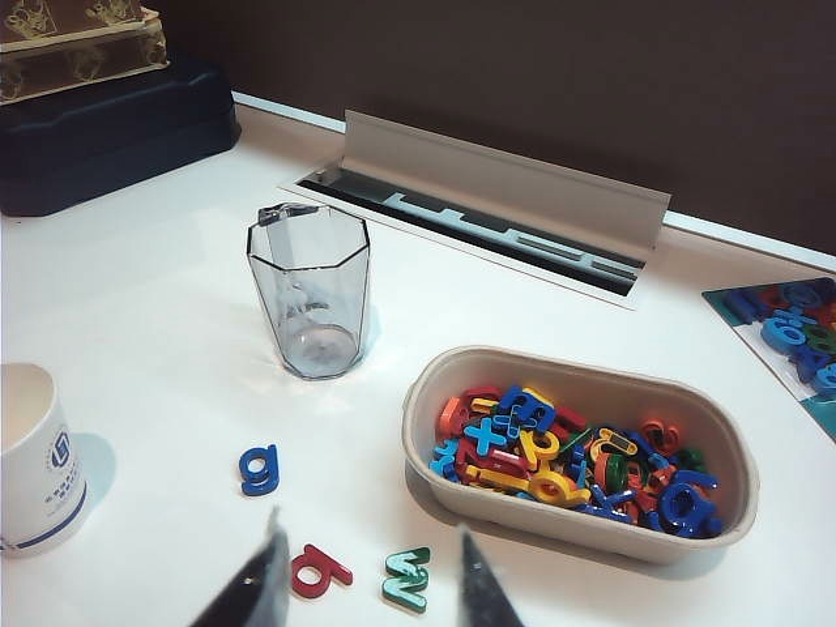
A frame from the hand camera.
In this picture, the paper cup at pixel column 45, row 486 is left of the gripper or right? left
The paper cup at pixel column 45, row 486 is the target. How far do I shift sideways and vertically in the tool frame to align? left 0.18 m / down 0.15 m
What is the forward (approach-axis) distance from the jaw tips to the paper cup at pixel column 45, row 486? 0.14 m
